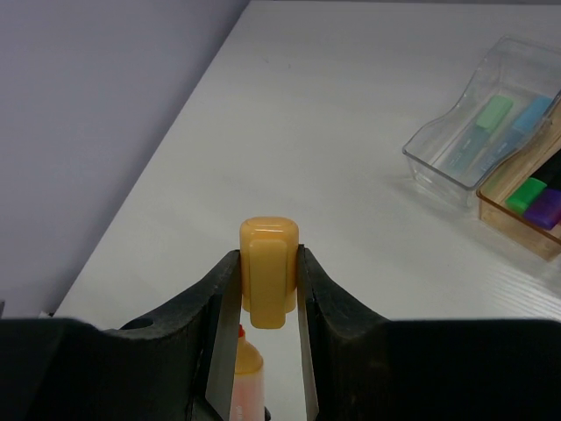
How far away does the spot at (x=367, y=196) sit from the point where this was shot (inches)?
About 16.2 inches.

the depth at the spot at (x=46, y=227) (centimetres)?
Its depth is about 55.7 centimetres.

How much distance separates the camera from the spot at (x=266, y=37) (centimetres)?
Depth: 61.2 centimetres.

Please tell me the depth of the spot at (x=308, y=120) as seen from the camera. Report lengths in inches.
19.5 inches or so.

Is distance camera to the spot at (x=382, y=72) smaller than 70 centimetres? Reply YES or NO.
YES.

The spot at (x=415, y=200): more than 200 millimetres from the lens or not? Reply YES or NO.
YES.

